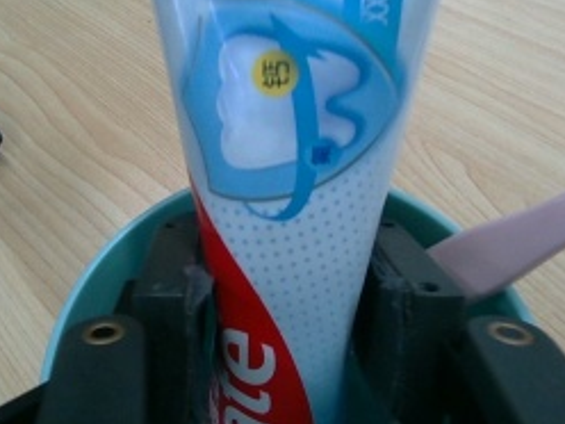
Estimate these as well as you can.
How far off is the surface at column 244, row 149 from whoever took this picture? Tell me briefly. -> It's roughly 64 millimeters from the lens.
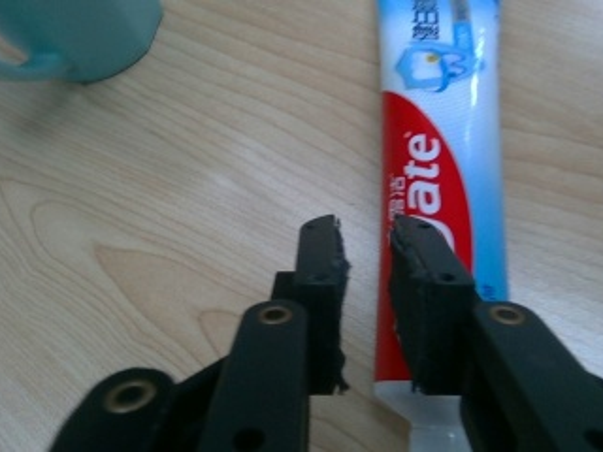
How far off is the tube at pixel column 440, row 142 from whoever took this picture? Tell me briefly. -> It's roughly 131 millimeters from the lens.
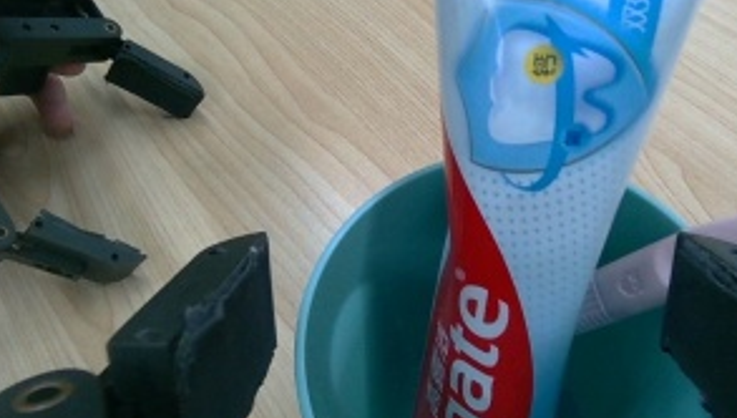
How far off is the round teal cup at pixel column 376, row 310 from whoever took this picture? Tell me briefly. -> It's roughly 141 millimeters from the lens.
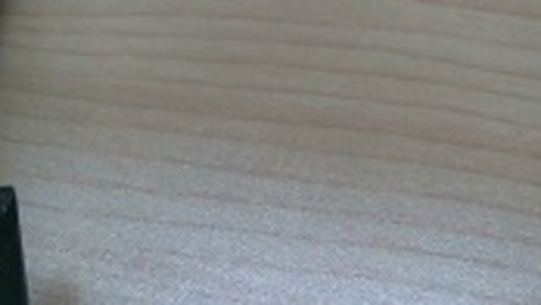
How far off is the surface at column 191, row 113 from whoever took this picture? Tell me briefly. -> It's roughly 121 millimeters from the lens.
